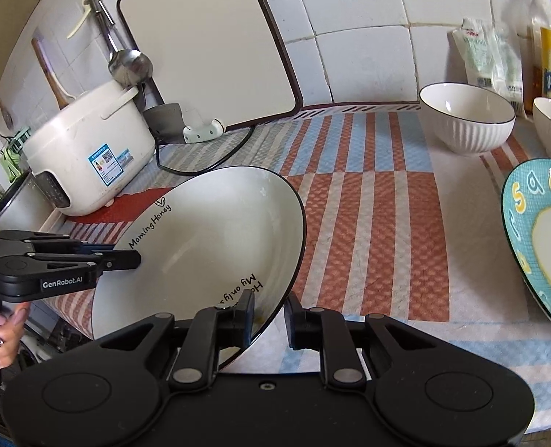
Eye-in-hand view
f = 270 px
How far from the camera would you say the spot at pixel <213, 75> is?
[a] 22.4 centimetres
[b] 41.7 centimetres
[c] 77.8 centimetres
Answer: [b] 41.7 centimetres
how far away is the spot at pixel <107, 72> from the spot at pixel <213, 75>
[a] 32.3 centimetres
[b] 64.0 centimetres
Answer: [a] 32.3 centimetres
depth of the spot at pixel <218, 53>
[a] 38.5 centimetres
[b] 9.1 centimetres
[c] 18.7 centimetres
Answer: [a] 38.5 centimetres
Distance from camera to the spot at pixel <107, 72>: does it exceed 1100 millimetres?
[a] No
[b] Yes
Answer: [a] No
